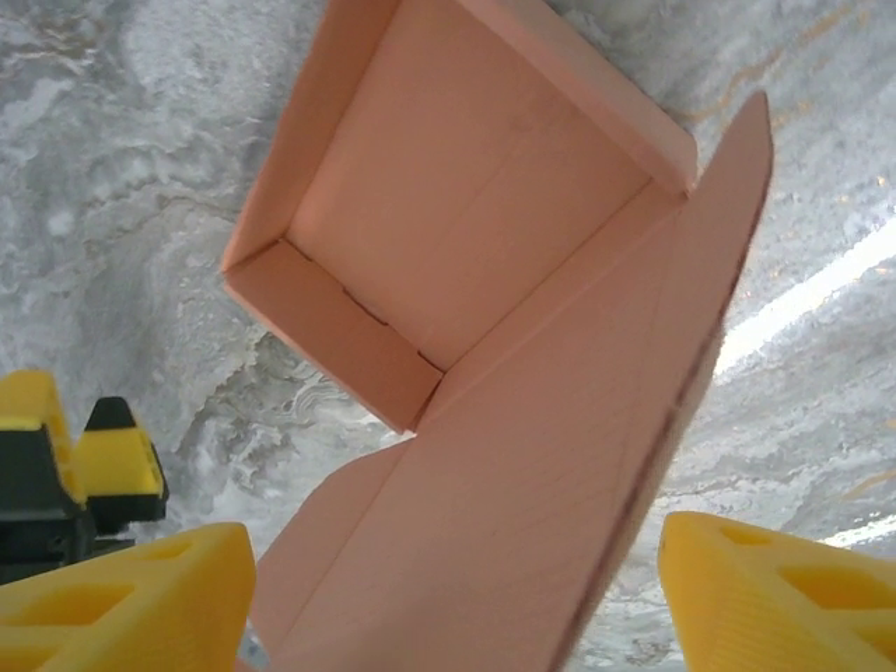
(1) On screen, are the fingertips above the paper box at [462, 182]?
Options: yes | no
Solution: no
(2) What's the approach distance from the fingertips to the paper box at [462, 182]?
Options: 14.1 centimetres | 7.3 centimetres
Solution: 14.1 centimetres
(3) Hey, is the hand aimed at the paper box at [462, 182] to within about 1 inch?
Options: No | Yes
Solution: No
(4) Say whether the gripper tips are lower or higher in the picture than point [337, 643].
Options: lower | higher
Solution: higher
